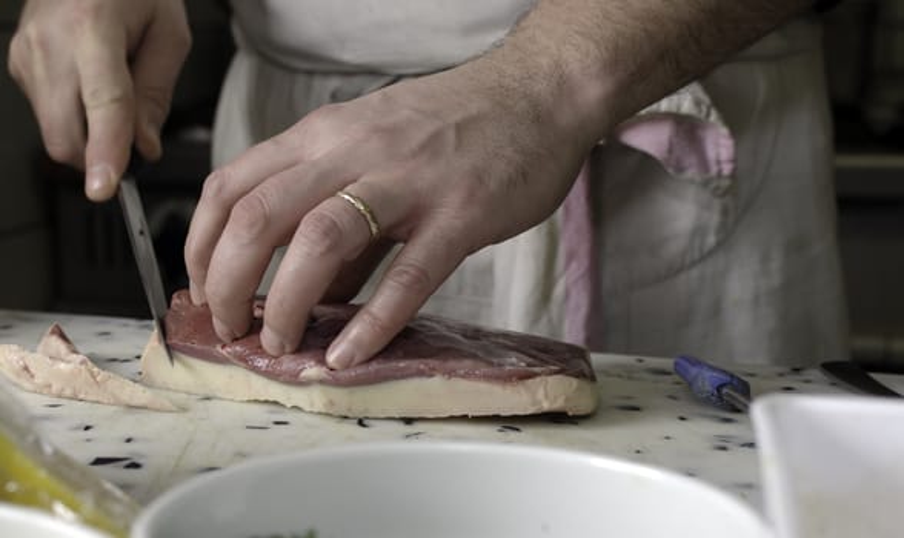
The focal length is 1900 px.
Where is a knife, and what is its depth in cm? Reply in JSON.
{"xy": [145, 255], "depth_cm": 83.5}
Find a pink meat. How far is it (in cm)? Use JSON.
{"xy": [391, 361], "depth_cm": 77.9}
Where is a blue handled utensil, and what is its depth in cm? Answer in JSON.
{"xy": [714, 383], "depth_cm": 79.6}
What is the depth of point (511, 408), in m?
0.773
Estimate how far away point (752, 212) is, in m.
1.017
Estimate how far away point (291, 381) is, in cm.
78.2
